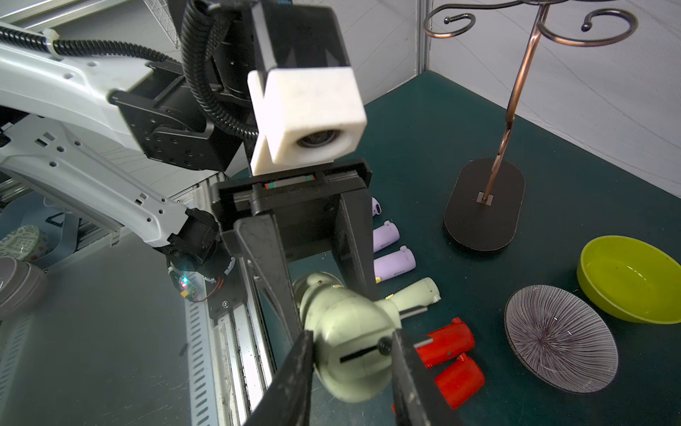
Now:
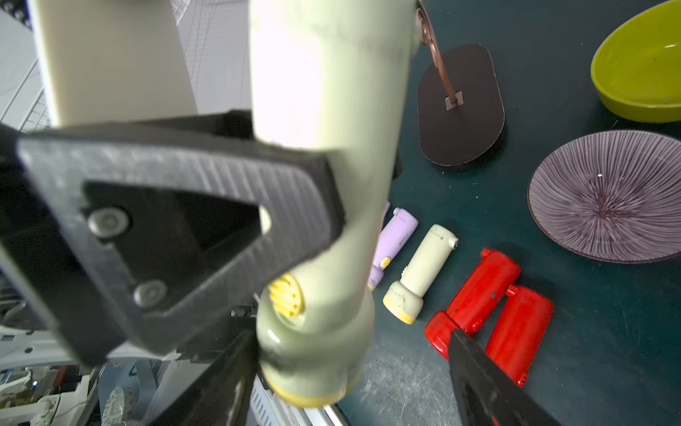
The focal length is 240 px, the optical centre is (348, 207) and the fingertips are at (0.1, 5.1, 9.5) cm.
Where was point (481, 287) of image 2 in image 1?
[443, 343]
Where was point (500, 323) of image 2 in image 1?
[445, 374]
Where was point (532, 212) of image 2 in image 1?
[505, 316]
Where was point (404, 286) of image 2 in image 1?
[383, 308]
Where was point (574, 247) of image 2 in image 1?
[519, 353]
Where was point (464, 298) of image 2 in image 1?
[427, 343]
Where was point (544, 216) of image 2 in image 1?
[509, 322]
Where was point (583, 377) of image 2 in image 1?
out of view
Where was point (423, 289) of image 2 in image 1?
[396, 318]
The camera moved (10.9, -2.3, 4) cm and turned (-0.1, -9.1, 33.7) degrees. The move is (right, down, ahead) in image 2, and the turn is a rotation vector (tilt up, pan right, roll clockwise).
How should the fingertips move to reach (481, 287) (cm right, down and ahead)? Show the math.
In image 1: (443, 343)
Lens distortion: small, but non-square pixels can throw off triangulation
Depth by eye ~ 25.8 cm
Right of the camera ~ 14.3 cm
Down from the camera ~ 8.0 cm
Offset = (right, down, depth) - fingertips = (14.3, 8.0, 25.8) - (0.1, 5.1, 9.5) = (14.2, 2.9, 16.3) cm
Would closing now pinch that exact spot? no
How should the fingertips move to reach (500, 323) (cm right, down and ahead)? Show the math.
In image 1: (445, 374)
Lens distortion: small, but non-square pixels can throw off triangulation
Depth by eye ~ 24.0 cm
Right of the camera ~ 15.2 cm
Down from the camera ~ 10.9 cm
Offset = (right, down, depth) - fingertips = (15.2, 10.9, 24.0) - (0.1, 5.1, 9.5) = (15.1, 5.8, 14.5) cm
Would closing now pinch that exact spot? no
